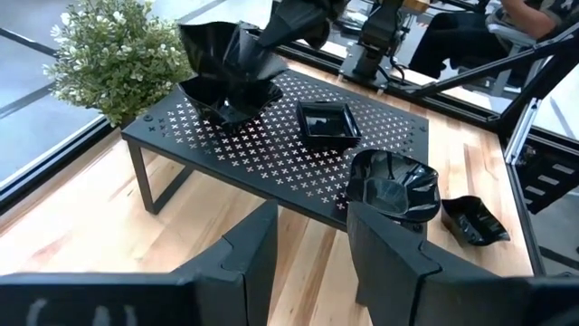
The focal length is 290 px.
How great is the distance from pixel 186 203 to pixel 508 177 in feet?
2.124

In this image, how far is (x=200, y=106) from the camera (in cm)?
29.9

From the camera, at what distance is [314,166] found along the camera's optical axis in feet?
1.033

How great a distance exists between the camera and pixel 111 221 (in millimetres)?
387

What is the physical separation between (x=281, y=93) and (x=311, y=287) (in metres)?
0.247

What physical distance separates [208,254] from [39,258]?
0.400m

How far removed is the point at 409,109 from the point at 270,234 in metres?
0.727

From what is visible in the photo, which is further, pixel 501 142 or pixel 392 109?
pixel 501 142

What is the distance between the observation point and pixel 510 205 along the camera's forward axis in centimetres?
56.0

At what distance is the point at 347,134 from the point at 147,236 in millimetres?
289

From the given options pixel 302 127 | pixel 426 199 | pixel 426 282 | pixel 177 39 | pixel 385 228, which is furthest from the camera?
pixel 177 39

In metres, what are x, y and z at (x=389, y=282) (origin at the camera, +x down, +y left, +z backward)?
(0.030, -0.025, -0.074)

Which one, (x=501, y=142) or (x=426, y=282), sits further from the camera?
(x=501, y=142)

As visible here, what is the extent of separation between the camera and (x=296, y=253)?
409mm

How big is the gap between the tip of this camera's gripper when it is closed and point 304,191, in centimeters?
17.9

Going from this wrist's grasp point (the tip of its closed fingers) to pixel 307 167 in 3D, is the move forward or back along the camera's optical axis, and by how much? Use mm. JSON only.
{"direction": "forward", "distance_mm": 202}

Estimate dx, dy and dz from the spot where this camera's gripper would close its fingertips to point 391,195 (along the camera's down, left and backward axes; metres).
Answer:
(0.010, -0.089, -0.180)

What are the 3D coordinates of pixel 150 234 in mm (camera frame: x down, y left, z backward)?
(90, 186, -386)

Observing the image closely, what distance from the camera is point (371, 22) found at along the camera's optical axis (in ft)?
2.125

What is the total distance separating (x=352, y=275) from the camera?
402 mm

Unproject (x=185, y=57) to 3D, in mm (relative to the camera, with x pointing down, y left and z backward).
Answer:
(-146, 144, -394)

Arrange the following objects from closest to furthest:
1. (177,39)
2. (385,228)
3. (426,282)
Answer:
(426,282), (385,228), (177,39)

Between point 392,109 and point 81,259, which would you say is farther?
point 392,109

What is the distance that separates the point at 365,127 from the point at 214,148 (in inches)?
7.61

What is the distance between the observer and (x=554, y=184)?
741 mm

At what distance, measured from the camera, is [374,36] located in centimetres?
66.2

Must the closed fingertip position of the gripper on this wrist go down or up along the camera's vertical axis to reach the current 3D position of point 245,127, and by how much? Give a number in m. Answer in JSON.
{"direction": "up", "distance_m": 0.063}
